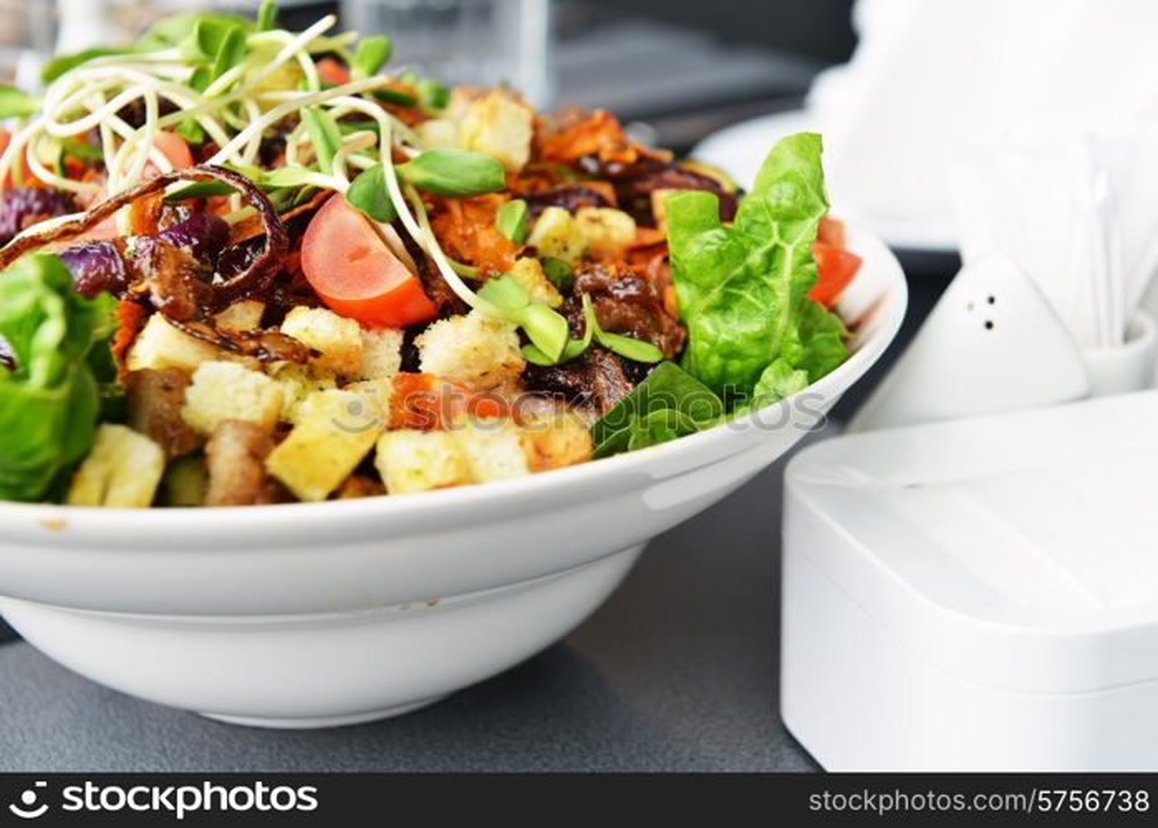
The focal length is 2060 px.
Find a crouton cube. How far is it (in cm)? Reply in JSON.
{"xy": [325, 444], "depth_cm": 50.4}
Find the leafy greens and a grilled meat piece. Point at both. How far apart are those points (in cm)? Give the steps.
Leafy greens: at (754, 282), depth ≈ 58.7 cm
Grilled meat piece: at (628, 305), depth ≈ 58.2 cm
Gap across the image ≈ 3.7 cm
Depth gap = 58.7 − 58.2 = 0.5 cm
Straight-line distance = √(gap across the image² + depth gap²) = √(3.7² + 0.5²) = 3.7 cm
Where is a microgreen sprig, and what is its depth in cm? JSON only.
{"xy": [598, 336], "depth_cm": 56.5}
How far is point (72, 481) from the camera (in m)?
0.488
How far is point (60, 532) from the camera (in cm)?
47.3
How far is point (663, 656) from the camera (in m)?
0.625
